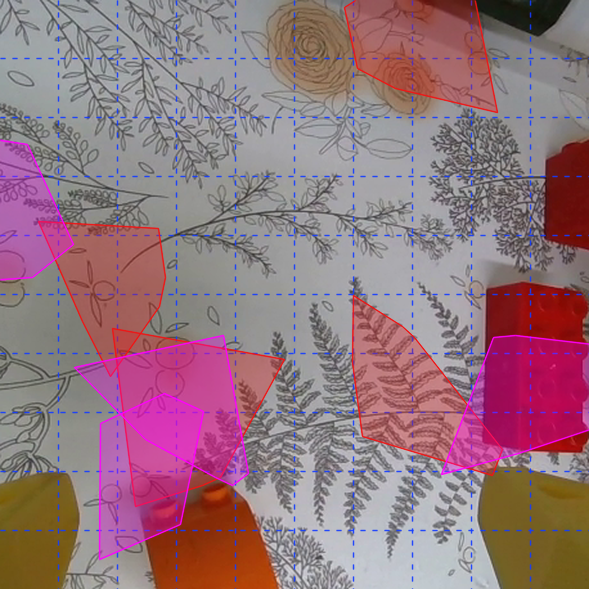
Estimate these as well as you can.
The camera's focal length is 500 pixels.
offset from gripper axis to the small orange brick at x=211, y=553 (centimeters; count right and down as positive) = (-1.8, +5.0)
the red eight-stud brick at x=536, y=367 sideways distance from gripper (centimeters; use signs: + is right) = +9.9
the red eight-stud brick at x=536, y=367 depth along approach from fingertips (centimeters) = 9.1
